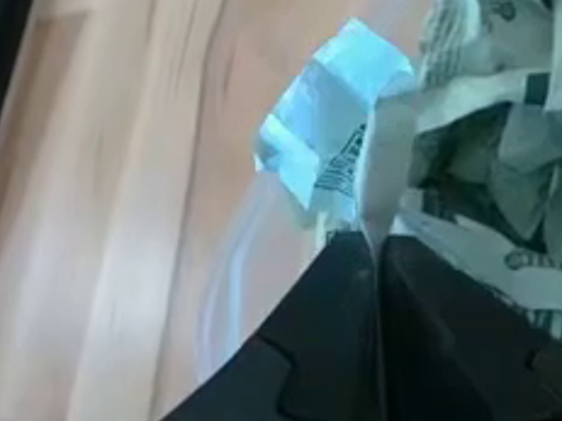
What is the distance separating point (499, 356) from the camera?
71mm

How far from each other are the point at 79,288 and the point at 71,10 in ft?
0.403

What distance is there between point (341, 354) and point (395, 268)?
0.024 metres

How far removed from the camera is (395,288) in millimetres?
91

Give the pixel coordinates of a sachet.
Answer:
[349,186]

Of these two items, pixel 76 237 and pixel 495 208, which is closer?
pixel 495 208

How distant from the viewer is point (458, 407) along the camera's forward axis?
72mm

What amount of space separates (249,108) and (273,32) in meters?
0.025

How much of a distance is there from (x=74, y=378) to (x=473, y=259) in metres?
0.176

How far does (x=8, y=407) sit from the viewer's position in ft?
0.945

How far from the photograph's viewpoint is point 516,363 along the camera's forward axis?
0.070 meters

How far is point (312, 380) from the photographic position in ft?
0.221

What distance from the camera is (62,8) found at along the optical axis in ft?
1.100

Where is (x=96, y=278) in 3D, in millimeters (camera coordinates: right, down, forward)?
(-63, 23, 275)

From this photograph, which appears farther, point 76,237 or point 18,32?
point 18,32

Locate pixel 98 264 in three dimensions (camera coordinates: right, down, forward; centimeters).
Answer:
(-6.2, 1.8, 27.6)

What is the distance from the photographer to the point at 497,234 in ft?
0.444

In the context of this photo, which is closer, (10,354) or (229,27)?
(229,27)
